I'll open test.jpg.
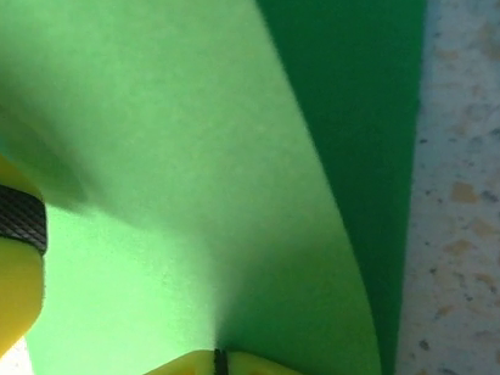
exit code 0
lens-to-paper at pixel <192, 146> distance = 3.0 inches
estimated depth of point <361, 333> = 2.9 inches
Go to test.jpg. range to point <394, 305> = 2.7 inches
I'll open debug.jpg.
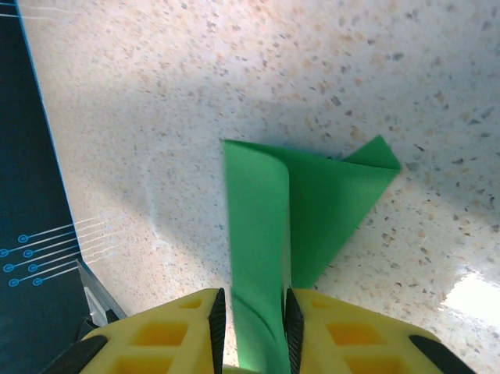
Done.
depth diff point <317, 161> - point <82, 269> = -22.3 inches
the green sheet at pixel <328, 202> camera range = 5.4 inches
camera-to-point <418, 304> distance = 4.9 inches
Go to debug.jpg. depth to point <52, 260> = 27.5 inches
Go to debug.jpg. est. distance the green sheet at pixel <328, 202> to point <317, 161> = 0.8 inches
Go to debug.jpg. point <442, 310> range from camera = 4.6 inches
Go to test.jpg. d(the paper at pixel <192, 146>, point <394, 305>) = 1.5 inches
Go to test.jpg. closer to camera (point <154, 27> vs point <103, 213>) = point <154, 27>
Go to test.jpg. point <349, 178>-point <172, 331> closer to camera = point <349, 178>
